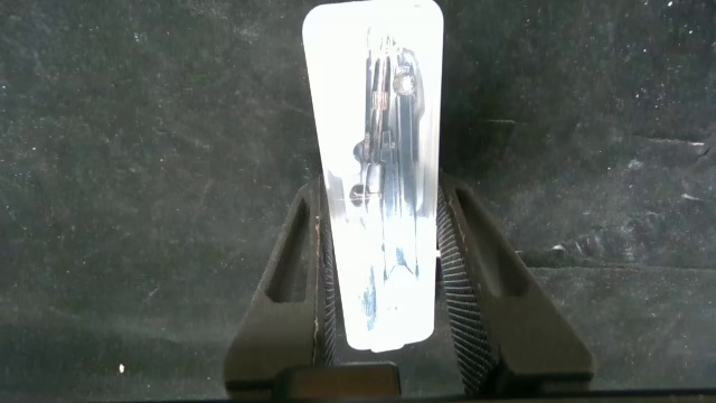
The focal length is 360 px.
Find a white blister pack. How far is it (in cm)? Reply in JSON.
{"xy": [371, 39], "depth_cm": 9.3}
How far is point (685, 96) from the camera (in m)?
0.115
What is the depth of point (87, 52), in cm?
9.5
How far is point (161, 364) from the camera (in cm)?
15.8
